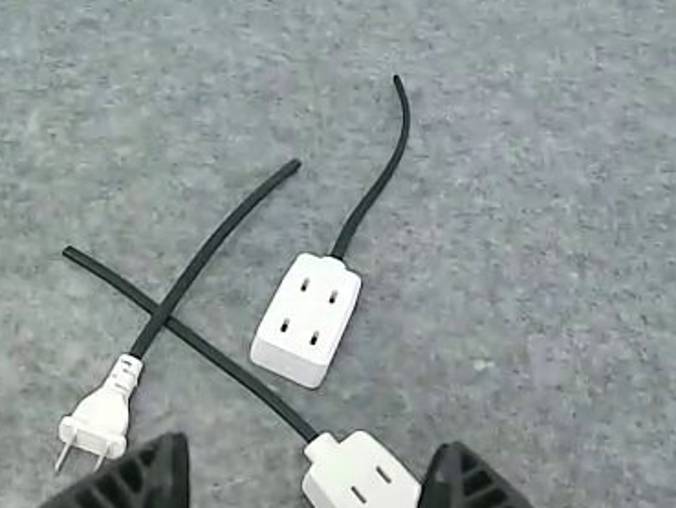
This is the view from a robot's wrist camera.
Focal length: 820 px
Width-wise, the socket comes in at 0.030 m.
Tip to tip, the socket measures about 0.052 m.
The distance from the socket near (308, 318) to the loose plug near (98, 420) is 0.085 m.
